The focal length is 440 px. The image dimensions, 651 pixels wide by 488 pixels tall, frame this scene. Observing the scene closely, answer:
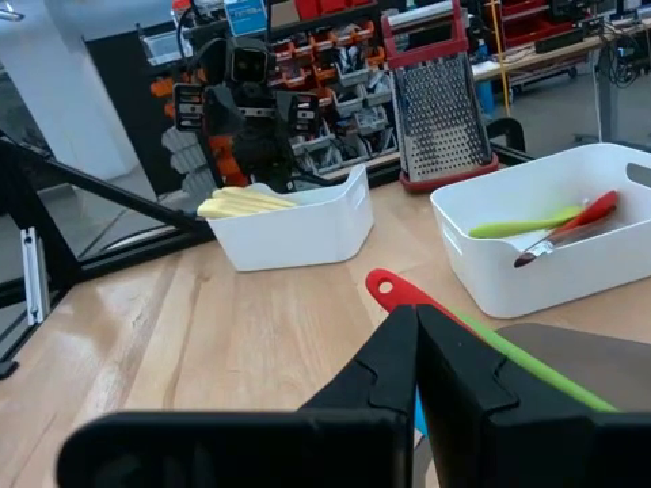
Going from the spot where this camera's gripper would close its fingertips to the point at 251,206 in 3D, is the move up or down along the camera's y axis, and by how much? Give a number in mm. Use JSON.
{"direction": "up", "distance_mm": 68}

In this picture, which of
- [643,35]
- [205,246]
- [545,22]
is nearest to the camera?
[205,246]

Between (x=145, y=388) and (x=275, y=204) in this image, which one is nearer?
(x=145, y=388)

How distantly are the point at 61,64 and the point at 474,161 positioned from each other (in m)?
5.268

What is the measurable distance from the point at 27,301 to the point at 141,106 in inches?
140.76

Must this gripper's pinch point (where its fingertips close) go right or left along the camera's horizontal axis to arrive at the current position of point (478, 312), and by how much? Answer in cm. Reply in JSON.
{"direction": "right", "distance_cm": 11.3}

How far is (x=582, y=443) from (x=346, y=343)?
36.7 cm

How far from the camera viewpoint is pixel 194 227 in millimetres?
751

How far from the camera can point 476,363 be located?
70 mm

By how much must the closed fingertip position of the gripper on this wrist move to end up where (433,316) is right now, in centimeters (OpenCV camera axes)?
(0.2, -0.4, -1.4)

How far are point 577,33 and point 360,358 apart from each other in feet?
9.653

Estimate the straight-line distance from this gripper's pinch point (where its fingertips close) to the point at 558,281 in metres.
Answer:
0.279

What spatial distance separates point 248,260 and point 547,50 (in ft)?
7.909

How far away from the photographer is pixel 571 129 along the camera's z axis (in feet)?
10.295

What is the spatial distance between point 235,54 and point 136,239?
40.6cm

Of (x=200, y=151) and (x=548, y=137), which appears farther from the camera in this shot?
(x=548, y=137)

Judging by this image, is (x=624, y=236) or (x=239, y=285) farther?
(x=239, y=285)

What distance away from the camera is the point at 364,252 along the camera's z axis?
0.552m

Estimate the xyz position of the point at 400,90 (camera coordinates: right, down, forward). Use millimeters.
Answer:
(109, -220, 624)

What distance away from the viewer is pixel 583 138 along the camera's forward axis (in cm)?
288.2

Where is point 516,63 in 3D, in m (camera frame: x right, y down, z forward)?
(1.009, -0.960, 2.241)

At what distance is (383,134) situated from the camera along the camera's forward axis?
231.3cm

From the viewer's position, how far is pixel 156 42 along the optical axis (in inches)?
104.28

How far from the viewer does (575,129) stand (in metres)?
3.108

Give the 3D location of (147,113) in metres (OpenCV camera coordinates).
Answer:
(-1.486, -1.098, 3.854)

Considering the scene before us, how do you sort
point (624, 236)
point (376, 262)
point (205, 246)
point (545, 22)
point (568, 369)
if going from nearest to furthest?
point (568, 369)
point (624, 236)
point (376, 262)
point (205, 246)
point (545, 22)

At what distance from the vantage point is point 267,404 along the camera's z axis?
1.155 ft
